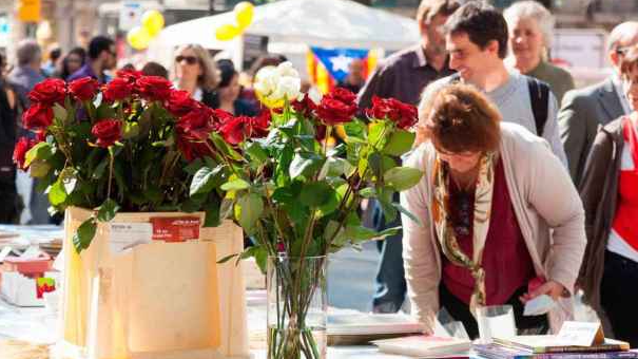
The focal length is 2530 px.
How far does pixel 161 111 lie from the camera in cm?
508

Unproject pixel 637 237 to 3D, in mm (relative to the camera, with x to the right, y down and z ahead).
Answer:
(1109, 200, 8799)

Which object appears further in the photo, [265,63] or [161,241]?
[265,63]

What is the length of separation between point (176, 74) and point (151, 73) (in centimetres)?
231

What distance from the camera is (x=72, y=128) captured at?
514 cm

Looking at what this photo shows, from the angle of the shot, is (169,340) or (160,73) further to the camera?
(160,73)

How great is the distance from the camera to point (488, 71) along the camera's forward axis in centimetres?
936

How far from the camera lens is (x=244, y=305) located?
17.0 feet

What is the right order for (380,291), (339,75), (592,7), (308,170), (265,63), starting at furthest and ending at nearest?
(592,7), (339,75), (265,63), (380,291), (308,170)

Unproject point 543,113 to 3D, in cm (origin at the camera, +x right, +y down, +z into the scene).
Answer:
(82, -24, 922)

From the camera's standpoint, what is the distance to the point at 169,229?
500 cm

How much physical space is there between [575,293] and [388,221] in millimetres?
3271

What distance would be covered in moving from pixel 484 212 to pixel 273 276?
2.56 m

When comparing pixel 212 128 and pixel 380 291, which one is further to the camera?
pixel 380 291

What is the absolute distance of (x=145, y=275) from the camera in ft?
16.4

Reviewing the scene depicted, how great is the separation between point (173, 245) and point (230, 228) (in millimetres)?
162

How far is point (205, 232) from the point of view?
5.09 metres

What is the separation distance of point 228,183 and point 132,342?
0.44 meters

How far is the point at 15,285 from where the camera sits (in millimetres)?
6845

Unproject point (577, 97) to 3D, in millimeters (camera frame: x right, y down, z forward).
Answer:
(1110, -351, 10855)

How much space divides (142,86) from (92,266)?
0.38 metres

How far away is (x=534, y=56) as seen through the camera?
1233 centimetres

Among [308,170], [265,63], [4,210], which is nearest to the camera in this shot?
[308,170]
